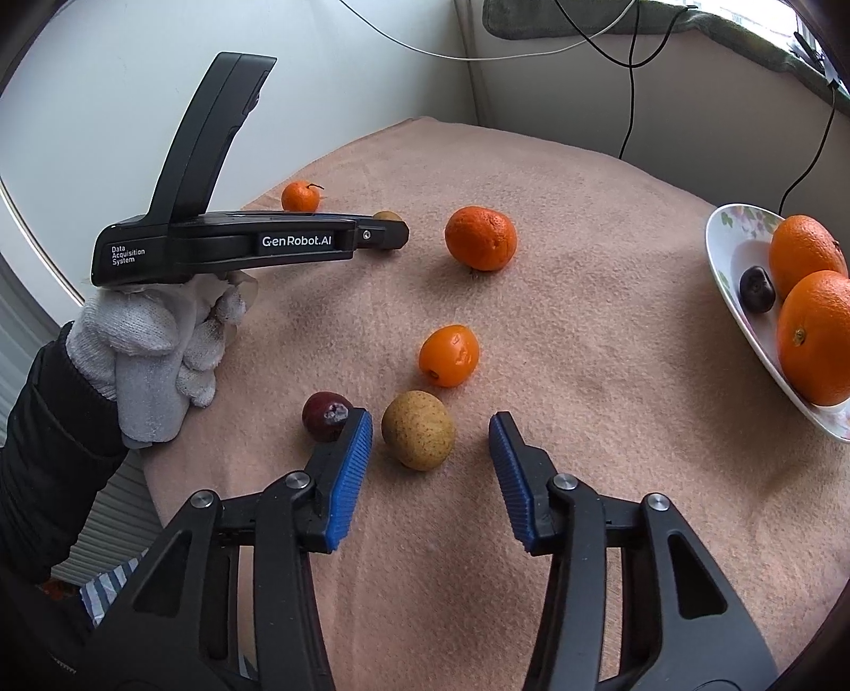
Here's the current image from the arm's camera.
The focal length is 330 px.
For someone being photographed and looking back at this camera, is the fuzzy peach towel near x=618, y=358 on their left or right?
left
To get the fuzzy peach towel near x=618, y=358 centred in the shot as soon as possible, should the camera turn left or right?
right
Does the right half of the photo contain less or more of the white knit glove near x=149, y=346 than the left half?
less
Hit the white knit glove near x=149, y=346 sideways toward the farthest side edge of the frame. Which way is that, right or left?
right
